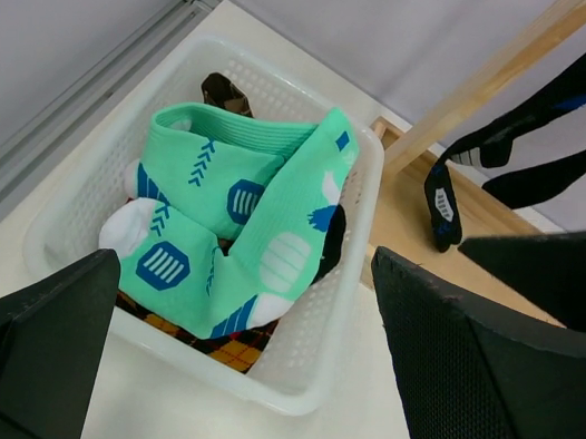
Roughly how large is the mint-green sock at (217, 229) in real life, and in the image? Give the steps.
Physical size ≈ 20.4 cm
Edge pixels: (175, 324), (267, 122)
Size in the image = sqrt((267 - 175)^2 + (324 - 122)^2) = 222 px
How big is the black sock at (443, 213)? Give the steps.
Physical size ≈ 11.2 cm
Edge pixels: (434, 165), (450, 244)
Size in the image = sqrt((450 - 434)^2 + (244 - 165)^2) = 81 px
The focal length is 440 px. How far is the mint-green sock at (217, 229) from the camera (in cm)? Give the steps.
Depth = focal length * physical size / size in the image = 440 * 20.4 / 222 = 40.4 cm
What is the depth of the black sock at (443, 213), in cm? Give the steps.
Depth = focal length * physical size / size in the image = 440 * 11.2 / 81 = 60.8 cm
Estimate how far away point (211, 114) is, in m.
0.40
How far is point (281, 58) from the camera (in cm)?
70.1
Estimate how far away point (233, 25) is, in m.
0.70
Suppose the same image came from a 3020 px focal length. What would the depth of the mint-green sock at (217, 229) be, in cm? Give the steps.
Depth = focal length * physical size / size in the image = 3020 * 20.4 / 222 = 277.5 cm
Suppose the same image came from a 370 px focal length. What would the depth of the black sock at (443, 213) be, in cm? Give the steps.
Depth = focal length * physical size / size in the image = 370 * 11.2 / 81 = 51.2 cm
